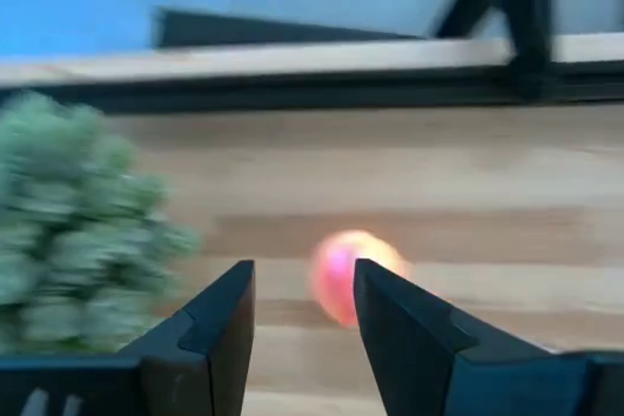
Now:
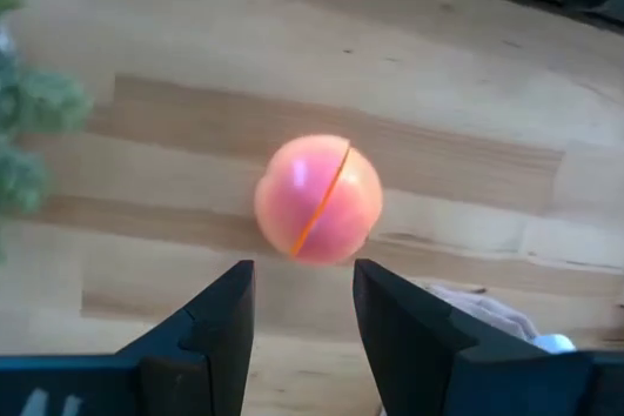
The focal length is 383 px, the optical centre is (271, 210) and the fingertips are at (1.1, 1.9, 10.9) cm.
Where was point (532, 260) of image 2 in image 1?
[592, 308]
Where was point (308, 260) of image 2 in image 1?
[352, 322]
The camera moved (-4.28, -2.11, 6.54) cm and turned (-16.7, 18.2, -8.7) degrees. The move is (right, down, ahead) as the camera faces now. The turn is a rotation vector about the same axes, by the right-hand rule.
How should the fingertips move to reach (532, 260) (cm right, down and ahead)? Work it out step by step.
Same point in image 1: (592, 308)
Lens distortion: small
With the camera's turn undone = (592, 308) rotated by (16.7, -18.2, 8.7) degrees = (410, 217)
Disparity in x = 410 − 532 = -122 px
Pixels from centre = 410 − 271 = 139 px
Depth = (focal length × move right − pixels from centre × move ahead) / disparity = (383 × (-4.28) − 139 × 6.54) / (-122) = (-1639.24 − 909.06) / (-122) = -2548.3 / (-122) = 20.9 cm
Right of the camera ≈ 14.4 cm
Down from the camera ≈ 2.7 cm
Offset = (right, down, depth) − fingertips = (14.4, 2.7, 20.9) − (1.1, 1.9, 10.9) = (13.3, 0.8, 10.0) cm
Is that point where the fingertips would close? no
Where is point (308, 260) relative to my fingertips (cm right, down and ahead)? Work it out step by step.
Same point in image 1: (352, 322)
Lens distortion: small
With the camera's turn undone = (352, 322) rotated by (16.7, -18.2, 8.7) degrees = (219, 208)
Disparity in x = 219 − 308 = -89 px
Pixels from centre = 219 − 271 = -52 px
Depth = (focal length × move right − pixels from centre × move ahead) / disparity = (383 × (-4.28) − (-52) × 6.54) / (-89) = (-1639.24 − (-340.08)) / (-89) = -1299.16 / (-89) = 14.6 cm
Right of the camera = (x − centre x) × depth / focal length = (308 − 271) × 14.6 / 383 = 1.4 cm
Down from the camera = (y − centre y) × depth / focal length = (260 − 210) × 14.6 / 383 = 1.9 cm
Offset = (right, down, depth) − fingertips = (1.4, 1.9, 14.6) − (1.1, 1.9, 10.9) = (0.3, 0.0, 3.7) cm
Is that point where the fingertips would close? no
